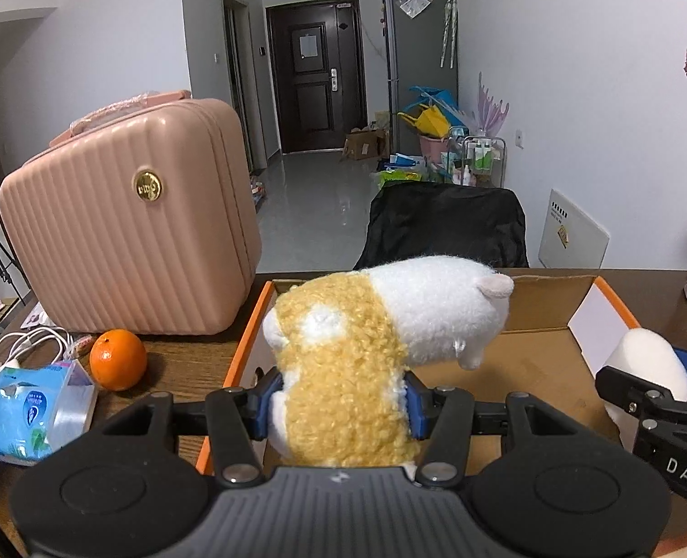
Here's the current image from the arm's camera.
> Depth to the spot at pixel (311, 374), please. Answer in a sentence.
From the lens, the spot at pixel (311, 374) is about 0.115 metres away.
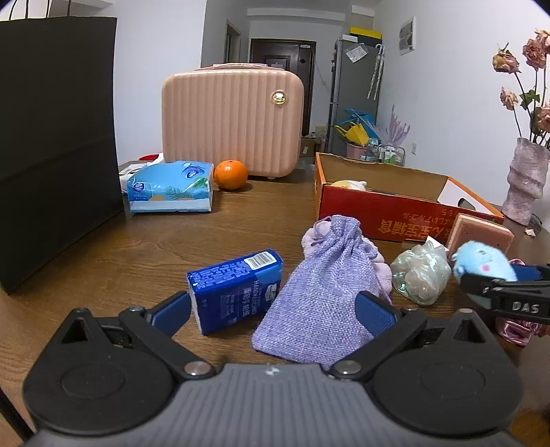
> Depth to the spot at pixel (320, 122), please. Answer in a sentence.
From the lens, the spot at pixel (320, 122) is about 4.455 metres away.
